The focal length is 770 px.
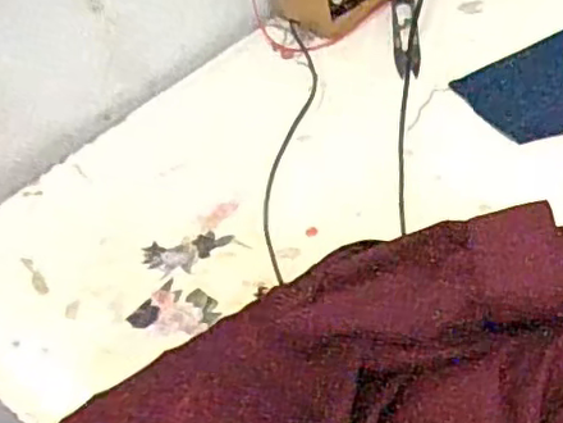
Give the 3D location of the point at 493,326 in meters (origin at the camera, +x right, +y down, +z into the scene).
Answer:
(0.118, 0.064, 0.415)

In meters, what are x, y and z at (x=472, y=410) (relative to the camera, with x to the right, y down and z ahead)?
(0.100, 0.105, 0.391)

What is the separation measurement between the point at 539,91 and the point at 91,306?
0.366 meters

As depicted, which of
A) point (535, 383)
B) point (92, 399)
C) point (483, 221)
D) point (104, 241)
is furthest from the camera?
point (104, 241)

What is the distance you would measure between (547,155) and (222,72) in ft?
0.960

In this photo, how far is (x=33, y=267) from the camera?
585mm

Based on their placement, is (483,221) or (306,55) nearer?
(483,221)

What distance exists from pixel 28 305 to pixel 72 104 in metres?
0.173

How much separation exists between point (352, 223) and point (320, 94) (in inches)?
5.67

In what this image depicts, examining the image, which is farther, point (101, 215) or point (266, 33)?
point (266, 33)

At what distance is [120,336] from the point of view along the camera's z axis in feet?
1.761

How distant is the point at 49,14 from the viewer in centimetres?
61.7

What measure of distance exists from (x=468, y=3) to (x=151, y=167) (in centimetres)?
30.6

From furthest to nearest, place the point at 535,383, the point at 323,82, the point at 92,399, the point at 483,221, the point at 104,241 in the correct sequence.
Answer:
the point at 323,82, the point at 104,241, the point at 92,399, the point at 483,221, the point at 535,383

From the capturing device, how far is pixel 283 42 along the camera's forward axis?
692 millimetres

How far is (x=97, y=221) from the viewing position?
59.8cm

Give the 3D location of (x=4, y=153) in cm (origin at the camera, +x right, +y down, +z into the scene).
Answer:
(-20.2, -4.4, 64.5)

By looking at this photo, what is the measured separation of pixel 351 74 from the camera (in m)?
0.653

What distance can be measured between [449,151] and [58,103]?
0.306m

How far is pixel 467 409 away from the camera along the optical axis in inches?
15.47

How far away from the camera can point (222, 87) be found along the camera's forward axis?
67.9cm

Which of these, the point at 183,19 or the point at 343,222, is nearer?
the point at 343,222

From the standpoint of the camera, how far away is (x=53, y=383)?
52.7cm
